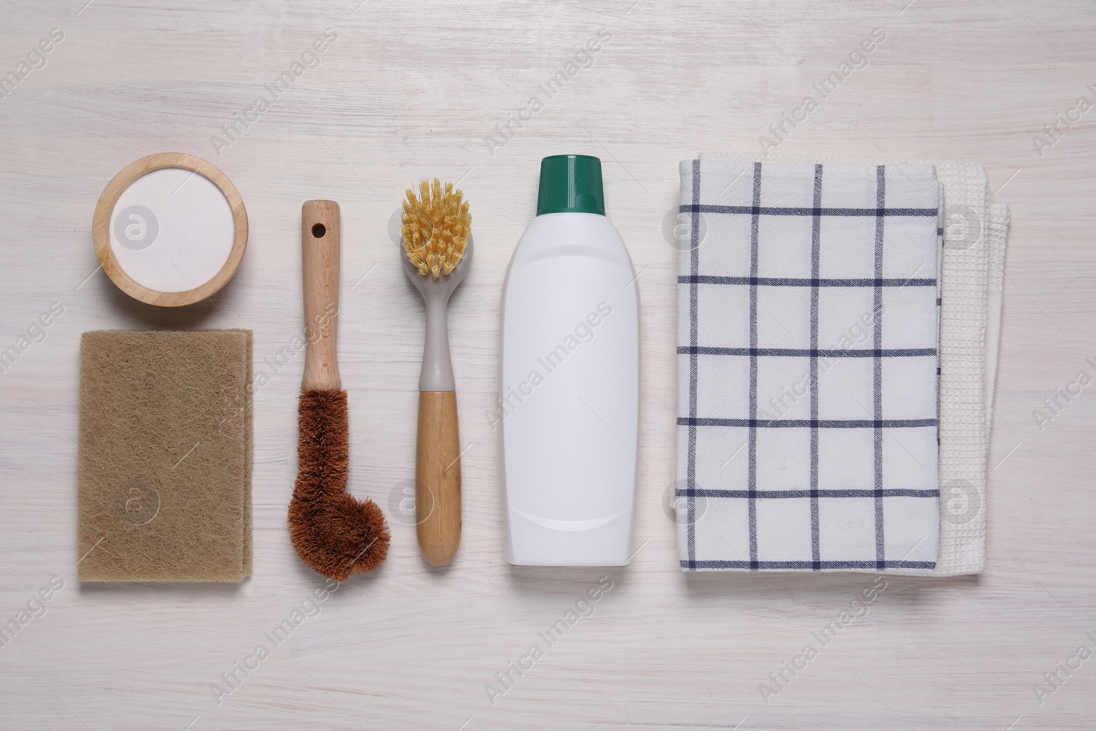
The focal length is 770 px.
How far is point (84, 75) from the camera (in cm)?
51.2
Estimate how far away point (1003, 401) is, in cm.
52.2
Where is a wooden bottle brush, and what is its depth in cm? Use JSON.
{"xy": [326, 424], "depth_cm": 48.7}
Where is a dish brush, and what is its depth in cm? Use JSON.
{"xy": [436, 381], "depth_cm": 48.4}
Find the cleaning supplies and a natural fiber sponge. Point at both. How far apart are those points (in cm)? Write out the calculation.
Cleaning supplies: at (569, 378), depth ≈ 47.2 cm
Natural fiber sponge: at (164, 455), depth ≈ 49.3 cm
Difference in the image plane ≈ 26.3 cm
Depth difference = 49.3 - 47.2 = 2.1 cm
Total distance = √(difference in the image plane² + depth difference²) = √(26.3² + 2.1²) = 26.4 cm
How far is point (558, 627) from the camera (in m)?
0.510
